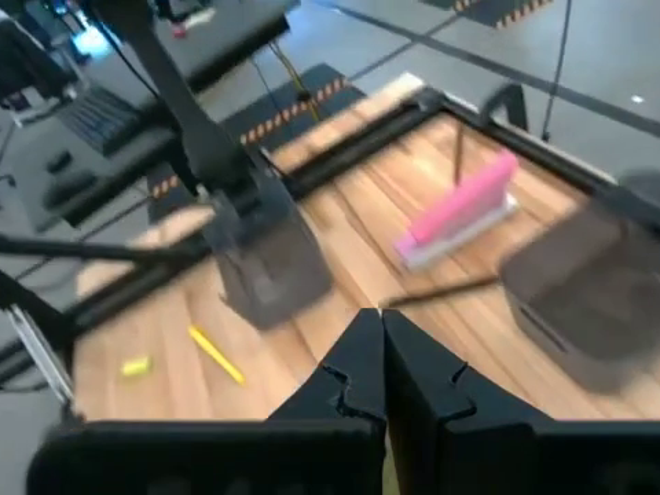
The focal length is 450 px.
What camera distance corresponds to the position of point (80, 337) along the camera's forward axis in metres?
0.734

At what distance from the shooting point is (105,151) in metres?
1.062

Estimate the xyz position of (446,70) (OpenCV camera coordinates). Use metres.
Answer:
(0.656, -0.996, 2.510)

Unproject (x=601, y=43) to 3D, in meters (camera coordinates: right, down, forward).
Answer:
(1.318, -0.990, 2.128)

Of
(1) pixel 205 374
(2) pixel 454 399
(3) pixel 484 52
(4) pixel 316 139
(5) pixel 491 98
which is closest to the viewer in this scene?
(2) pixel 454 399

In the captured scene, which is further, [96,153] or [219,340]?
[96,153]

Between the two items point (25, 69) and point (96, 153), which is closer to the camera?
point (96, 153)

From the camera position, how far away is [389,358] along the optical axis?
0.082 meters

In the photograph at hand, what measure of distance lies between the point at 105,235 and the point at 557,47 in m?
2.695

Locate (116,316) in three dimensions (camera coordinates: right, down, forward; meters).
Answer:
(-0.349, 0.114, 0.736)

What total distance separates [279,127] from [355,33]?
3.975 ft

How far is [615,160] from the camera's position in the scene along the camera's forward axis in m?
1.619

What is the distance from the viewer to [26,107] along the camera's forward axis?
139.25 inches

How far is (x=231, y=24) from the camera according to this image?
1.084 metres

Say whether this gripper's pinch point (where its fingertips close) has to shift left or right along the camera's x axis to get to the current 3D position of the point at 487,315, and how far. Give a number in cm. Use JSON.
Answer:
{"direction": "right", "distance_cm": 16.0}

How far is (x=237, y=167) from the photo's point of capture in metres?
0.678

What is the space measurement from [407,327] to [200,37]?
1.183 metres

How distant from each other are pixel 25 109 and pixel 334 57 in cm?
245.6

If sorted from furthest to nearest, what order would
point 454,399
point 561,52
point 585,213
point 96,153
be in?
point 561,52, point 96,153, point 585,213, point 454,399

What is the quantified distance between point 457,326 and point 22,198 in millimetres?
1040

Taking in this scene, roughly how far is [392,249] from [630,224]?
27.8 centimetres

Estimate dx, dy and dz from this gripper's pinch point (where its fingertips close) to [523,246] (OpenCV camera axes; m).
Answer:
(0.173, -0.020, 0.317)

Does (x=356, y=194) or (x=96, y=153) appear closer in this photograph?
(x=356, y=194)

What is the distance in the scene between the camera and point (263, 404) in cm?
51.8

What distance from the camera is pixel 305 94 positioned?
1.543 metres

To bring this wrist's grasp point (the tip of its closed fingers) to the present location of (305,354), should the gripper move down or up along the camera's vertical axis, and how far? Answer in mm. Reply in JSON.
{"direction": "down", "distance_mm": 110}

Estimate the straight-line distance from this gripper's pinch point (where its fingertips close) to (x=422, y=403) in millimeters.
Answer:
40
